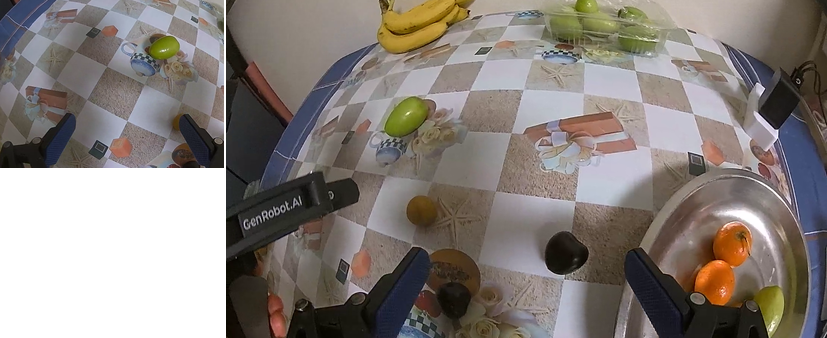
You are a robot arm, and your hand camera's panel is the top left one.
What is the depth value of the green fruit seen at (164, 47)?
~0.183 m
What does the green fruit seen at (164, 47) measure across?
~0.036 m
